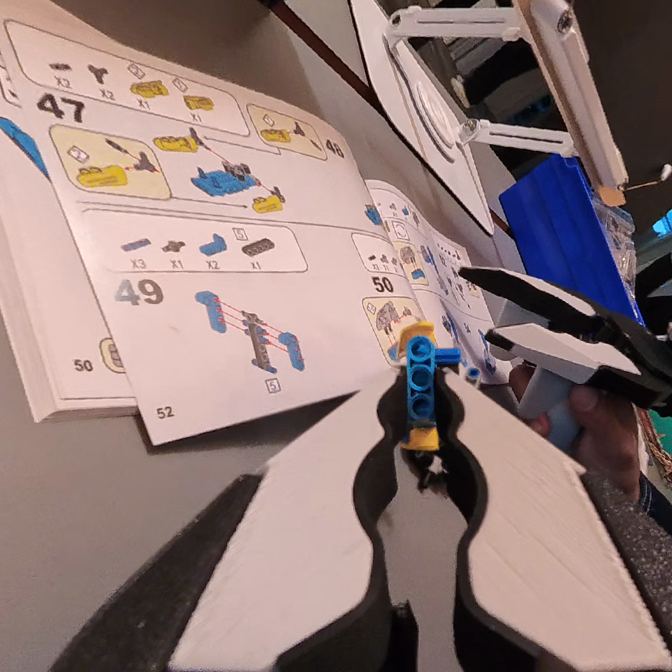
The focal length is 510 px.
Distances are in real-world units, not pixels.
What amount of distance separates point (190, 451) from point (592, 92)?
0.390 meters

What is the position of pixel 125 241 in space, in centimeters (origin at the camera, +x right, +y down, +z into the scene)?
(-5.6, -2.3, 16.3)

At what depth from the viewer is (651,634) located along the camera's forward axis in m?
0.055

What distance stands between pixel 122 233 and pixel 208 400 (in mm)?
51

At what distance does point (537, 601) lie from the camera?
6.2cm

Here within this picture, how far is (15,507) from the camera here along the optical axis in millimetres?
115

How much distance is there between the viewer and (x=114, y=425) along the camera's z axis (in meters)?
0.139

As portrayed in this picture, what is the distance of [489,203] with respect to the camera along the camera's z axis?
620mm

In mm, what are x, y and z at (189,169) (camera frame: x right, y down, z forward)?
(-45, -52, 193)

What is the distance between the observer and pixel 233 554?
0.256 feet

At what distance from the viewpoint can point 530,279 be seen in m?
0.315

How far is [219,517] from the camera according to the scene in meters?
0.086

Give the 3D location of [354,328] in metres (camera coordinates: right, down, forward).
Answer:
(0.009, -0.001, 0.211)

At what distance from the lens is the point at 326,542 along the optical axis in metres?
0.078
